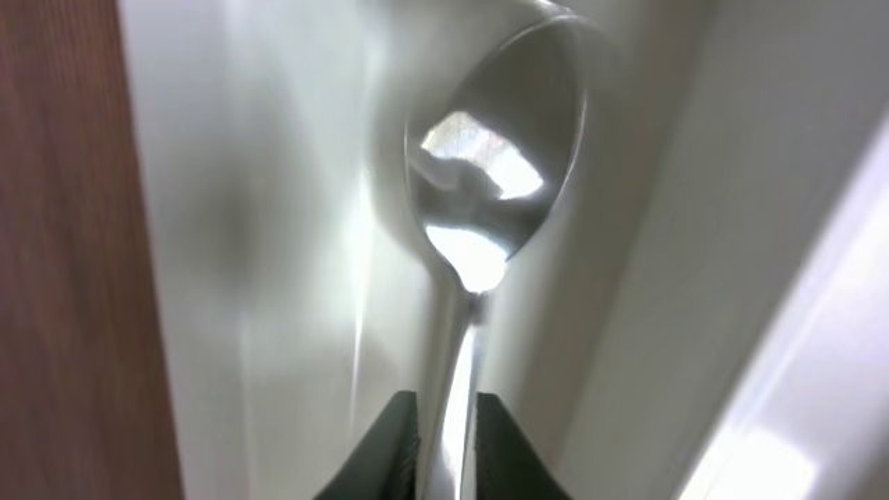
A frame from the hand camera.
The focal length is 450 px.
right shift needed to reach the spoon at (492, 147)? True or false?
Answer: True.
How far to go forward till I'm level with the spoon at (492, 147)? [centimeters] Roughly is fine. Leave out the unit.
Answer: 4
